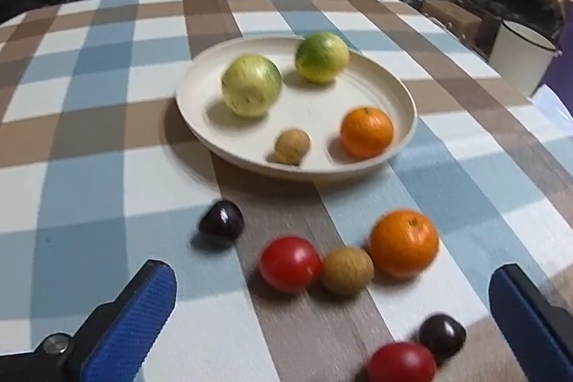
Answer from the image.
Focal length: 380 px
From the camera's view, which side of the dark fruit seen at (439, 333) should I push, right or left, to slide it away from the red tomato seen at (289, 264)? Answer: left
If the only one of the green fruit seen at (252, 79) and the dark fruit seen at (439, 333) left unmoved is the one nearest the lens, is the green fruit seen at (252, 79) left unmoved? Answer: no
Which would survive longer if the image were gradually cropped from the left: the dark fruit seen at (439, 333) or the green fruit seen at (252, 79)? Answer: the dark fruit
Suppose scene points in front of the lens get negative z values. Which object's z is the maximum of the two, the dark fruit seen at (439, 333) or the green fruit seen at (252, 79)? Answer: the dark fruit
